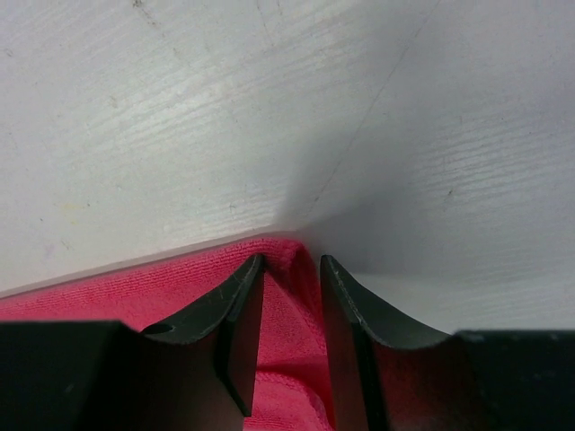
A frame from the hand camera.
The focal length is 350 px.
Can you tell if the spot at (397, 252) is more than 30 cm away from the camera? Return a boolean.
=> False
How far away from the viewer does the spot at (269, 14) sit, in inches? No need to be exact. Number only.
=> 4
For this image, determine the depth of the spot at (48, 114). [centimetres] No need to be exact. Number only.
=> 15
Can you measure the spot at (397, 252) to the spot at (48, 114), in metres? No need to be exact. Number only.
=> 0.16
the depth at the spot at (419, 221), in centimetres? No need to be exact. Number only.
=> 13
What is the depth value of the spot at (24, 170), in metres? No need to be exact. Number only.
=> 0.17
